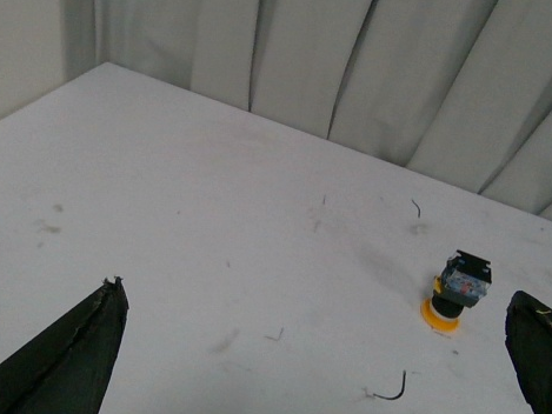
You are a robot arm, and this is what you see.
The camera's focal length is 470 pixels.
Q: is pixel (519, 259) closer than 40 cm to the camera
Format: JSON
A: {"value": false}
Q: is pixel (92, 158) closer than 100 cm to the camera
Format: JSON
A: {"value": true}
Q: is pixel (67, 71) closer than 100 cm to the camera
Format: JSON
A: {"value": true}
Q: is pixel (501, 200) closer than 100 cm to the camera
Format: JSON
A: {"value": true}
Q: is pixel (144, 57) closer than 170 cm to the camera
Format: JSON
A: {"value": true}
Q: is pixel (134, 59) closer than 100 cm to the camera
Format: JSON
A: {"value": true}
